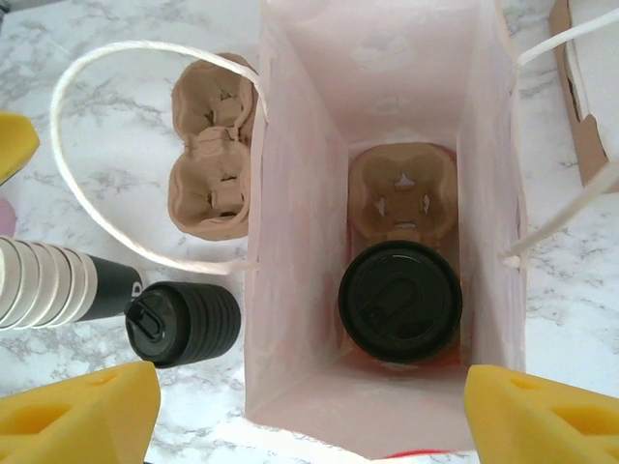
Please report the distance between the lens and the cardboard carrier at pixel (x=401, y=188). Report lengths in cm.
41.8
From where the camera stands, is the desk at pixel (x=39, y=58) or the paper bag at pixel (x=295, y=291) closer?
paper bag
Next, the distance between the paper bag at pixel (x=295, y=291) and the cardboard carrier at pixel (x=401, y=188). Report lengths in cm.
23.1
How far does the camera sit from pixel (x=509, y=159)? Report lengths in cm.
16.0
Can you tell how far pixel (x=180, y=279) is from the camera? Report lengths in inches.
19.3
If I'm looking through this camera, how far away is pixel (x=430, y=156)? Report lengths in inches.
14.8
